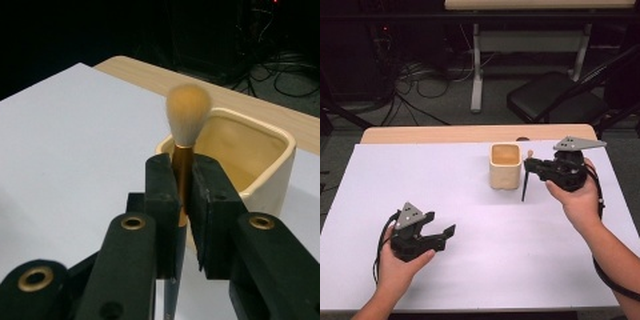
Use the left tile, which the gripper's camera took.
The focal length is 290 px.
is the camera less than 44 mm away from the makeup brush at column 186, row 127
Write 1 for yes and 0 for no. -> 0
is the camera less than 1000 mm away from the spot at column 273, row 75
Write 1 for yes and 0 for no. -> 0
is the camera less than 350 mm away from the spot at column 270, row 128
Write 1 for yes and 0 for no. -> 1
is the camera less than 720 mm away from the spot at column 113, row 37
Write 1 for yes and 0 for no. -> 0
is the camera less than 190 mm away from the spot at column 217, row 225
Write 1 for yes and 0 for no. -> 1
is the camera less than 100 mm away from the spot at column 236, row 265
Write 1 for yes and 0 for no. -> 1
